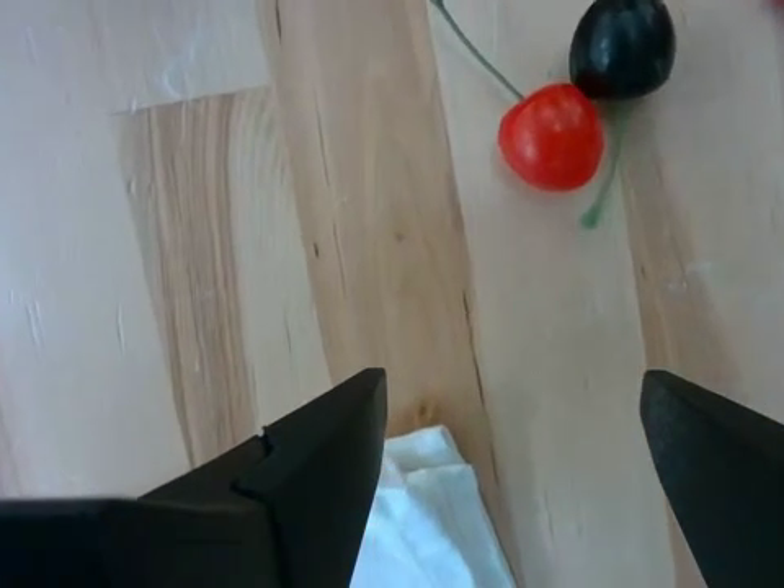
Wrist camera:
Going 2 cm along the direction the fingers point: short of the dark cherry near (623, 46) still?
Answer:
yes
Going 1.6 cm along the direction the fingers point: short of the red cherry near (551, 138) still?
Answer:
yes
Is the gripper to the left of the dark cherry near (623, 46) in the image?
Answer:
yes
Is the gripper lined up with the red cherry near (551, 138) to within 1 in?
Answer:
no
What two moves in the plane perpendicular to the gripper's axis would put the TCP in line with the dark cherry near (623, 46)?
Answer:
2.5 cm to the right, then 6.9 cm up
